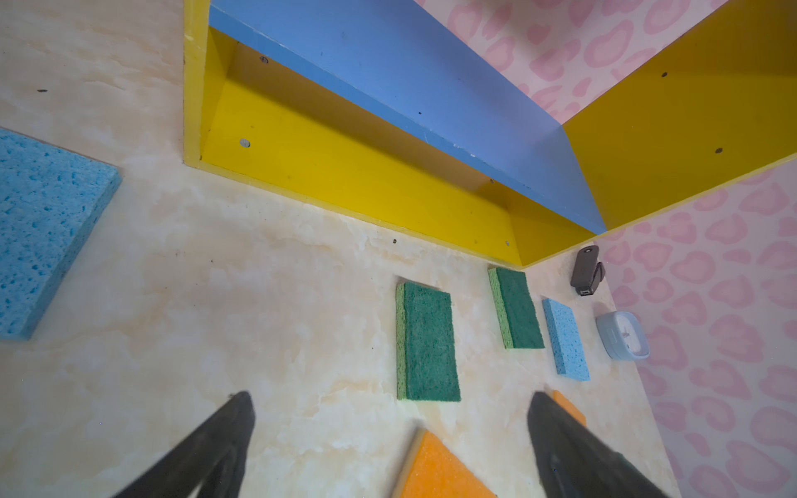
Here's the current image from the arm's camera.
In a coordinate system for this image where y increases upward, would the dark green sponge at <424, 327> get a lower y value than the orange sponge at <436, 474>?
no
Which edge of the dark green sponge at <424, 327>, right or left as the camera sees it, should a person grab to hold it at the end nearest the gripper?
left
